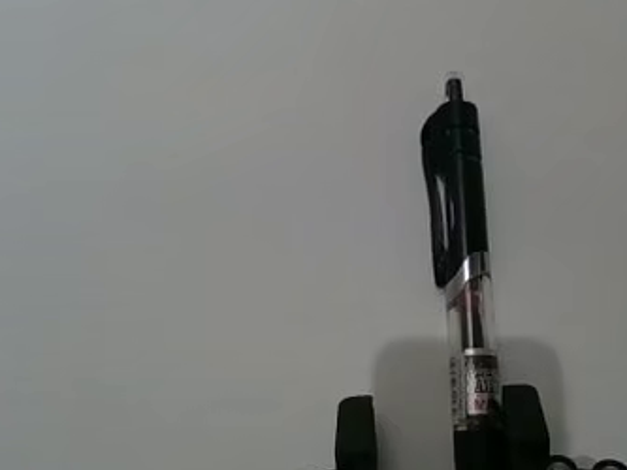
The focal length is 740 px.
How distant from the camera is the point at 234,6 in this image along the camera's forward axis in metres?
0.204

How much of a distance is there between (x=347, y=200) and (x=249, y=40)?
5.3 centimetres

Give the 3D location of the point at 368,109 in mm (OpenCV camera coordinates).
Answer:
(14, -33, 191)

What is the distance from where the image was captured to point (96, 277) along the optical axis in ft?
0.621

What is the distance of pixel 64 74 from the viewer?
0.205 meters

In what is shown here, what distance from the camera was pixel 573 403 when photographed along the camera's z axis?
16.6 cm

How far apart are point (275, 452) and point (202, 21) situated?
11.4cm

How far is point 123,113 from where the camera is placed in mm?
199

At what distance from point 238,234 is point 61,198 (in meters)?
0.046

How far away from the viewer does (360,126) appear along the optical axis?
19.0cm

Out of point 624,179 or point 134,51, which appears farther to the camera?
point 134,51

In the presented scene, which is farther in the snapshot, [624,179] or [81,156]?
[81,156]

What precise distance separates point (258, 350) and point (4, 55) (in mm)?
107

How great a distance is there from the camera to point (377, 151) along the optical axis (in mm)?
188

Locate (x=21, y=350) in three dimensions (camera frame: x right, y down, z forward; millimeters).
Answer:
(-68, 27, 187)

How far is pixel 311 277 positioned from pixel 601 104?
8.6 cm

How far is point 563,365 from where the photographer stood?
0.168m

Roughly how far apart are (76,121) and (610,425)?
152 mm

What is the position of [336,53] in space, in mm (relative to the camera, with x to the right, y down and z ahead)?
(6, -49, 196)

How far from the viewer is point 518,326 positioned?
17.1cm
